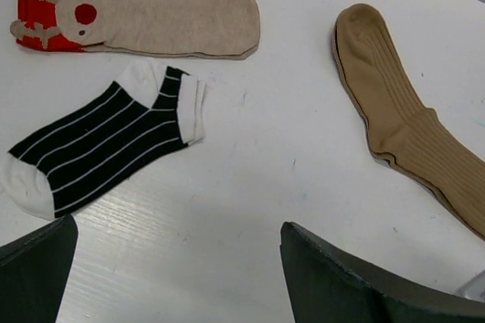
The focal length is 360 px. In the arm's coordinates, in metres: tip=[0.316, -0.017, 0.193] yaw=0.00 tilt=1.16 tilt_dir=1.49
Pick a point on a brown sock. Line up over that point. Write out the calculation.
Brown sock: pixel (407, 129)
Spot straight below the gripper: (146, 257)
Error right in the image: about 0.273 m
Error up in the image: about 0.143 m
Image right, in the arm's axes = (cos(yaw), sin(yaw)) = (cos(0.00), sin(0.00)) = (1.000, 0.000)
Image up, in the arm's axes = (-sin(yaw), cos(yaw)) = (0.000, 1.000)
Move = error right * image right + error up * image up = 0.273 * (1.000, 0.000) + 0.143 * (0.000, 1.000) = (0.273, 0.143) m
Target = tip + move = (0.316, -0.017) + (0.273, 0.143) = (0.589, 0.126) m
Length of the move = sqrt(0.273^2 + 0.143^2) = 0.308 m
Lined up already (within 0.02 m)? 0.308 >= 0.02, so no
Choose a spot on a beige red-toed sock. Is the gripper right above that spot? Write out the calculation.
Beige red-toed sock: pixel (157, 21)
Spot straight below the gripper: (146, 257)
Error right in the image: about -0.002 m
Error up in the image: about 0.237 m
Image right, in the arm's axes = (cos(yaw), sin(yaw)) = (cos(0.00), sin(0.00)) = (1.000, 0.000)
Image up, in the arm's axes = (-sin(yaw), cos(yaw)) = (0.000, 1.000)
Move = error right * image right + error up * image up = -0.002 * (1.000, 0.000) + 0.237 * (0.000, 1.000) = (-0.002, 0.237) m
Target = tip + move = (0.316, -0.017) + (-0.002, 0.237) = (0.314, 0.220) m
Length of the move = sqrt((-0.002)^2 + 0.237^2) = 0.237 m
Lined up (within 0.02 m)? 0.237 >= 0.02, so no
